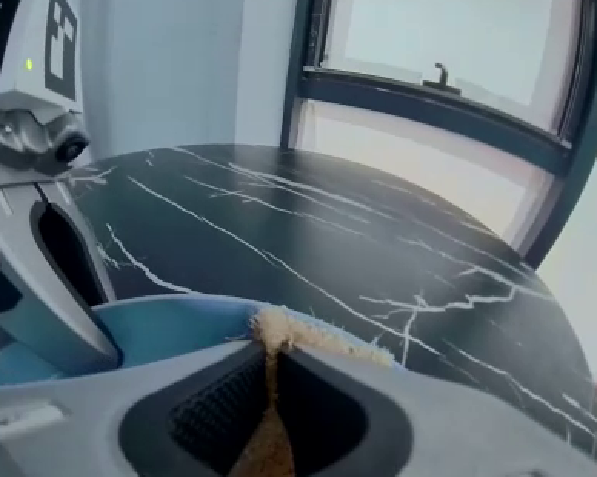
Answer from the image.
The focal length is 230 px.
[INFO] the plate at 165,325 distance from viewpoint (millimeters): 108
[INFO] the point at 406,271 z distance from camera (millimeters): 222
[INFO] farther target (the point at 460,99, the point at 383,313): point at 460,99
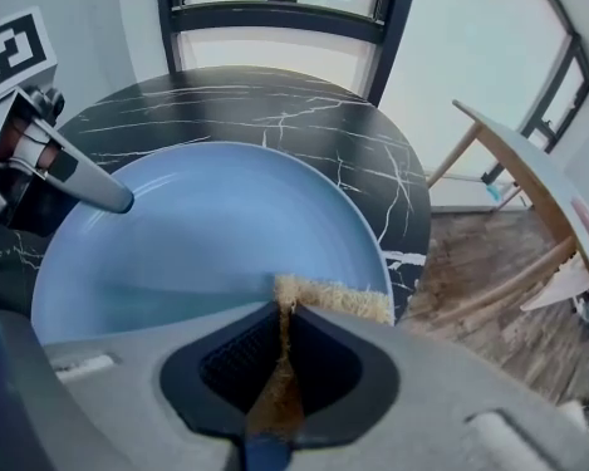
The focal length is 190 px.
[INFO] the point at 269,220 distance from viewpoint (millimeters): 153
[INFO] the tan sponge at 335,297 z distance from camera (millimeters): 116
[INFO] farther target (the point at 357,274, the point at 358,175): point at 358,175
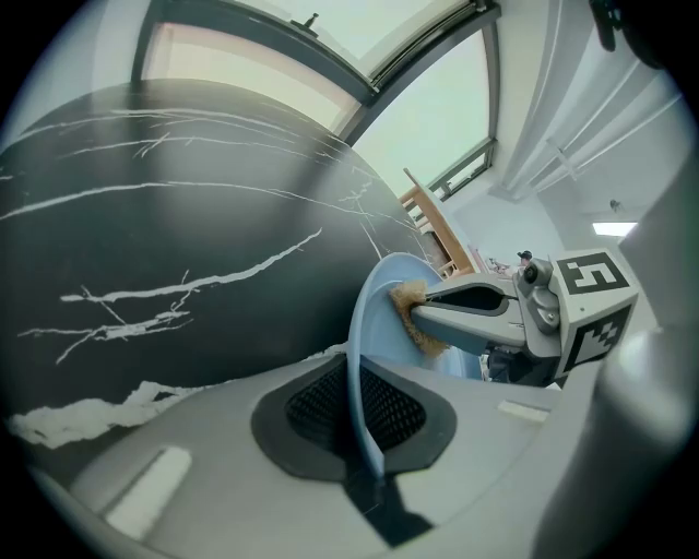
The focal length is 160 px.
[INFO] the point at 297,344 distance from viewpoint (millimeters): 99
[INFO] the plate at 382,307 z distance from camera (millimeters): 151
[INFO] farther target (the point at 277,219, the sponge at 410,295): sponge at 410,295
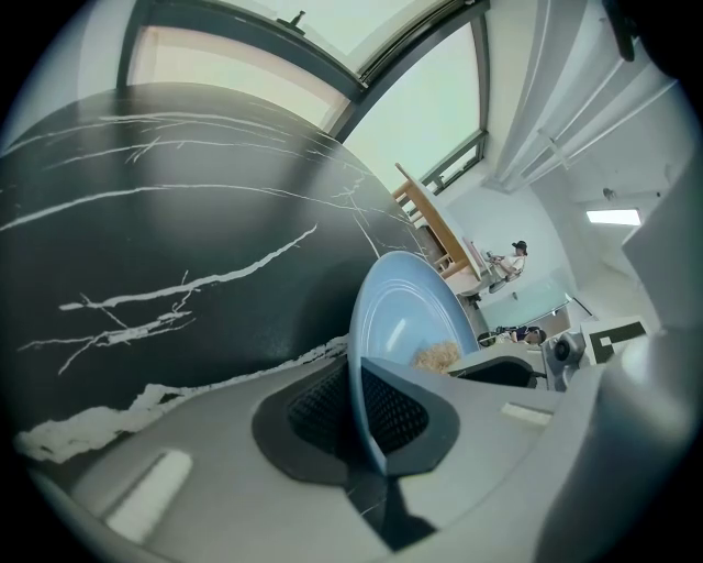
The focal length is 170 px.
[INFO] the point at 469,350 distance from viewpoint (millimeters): 197
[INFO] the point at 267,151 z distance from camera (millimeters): 171
